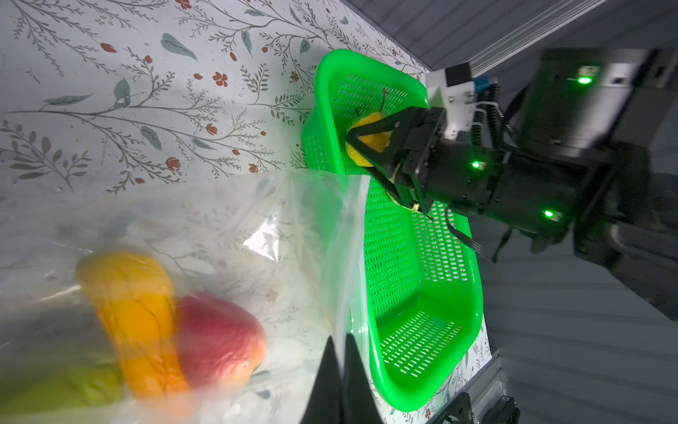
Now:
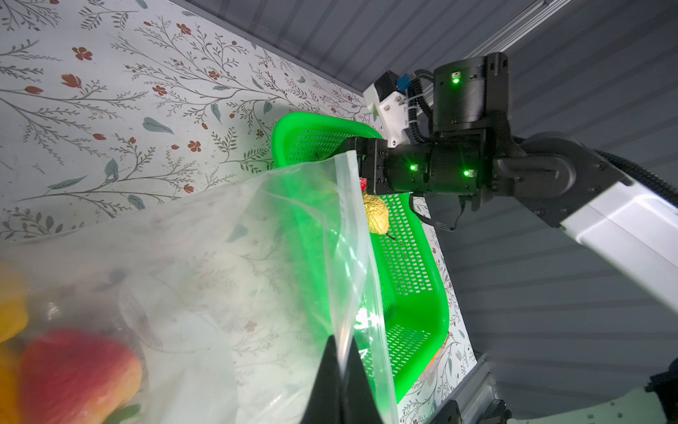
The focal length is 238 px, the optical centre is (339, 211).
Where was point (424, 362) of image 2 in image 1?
[456, 358]
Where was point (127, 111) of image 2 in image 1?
[143, 22]
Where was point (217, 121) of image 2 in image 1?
[247, 53]
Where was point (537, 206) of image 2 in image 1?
moved
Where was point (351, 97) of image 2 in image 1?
[396, 52]
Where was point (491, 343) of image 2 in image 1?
[507, 340]
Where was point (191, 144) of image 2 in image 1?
[216, 76]
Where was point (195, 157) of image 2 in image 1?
[220, 92]
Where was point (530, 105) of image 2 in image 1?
hidden
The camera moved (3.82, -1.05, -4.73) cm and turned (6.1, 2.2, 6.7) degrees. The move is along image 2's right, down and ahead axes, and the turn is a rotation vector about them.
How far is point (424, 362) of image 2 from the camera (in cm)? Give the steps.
Same point in image 1: (456, 358)
Lens distortion: small, but non-square pixels can throw off triangulation
Depth by eye ≈ 33.8 cm
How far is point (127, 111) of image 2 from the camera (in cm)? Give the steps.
Same point in image 1: (143, 22)
Lens distortion: small, but non-square pixels can throw off triangulation
Depth by eye ≈ 28.6 cm
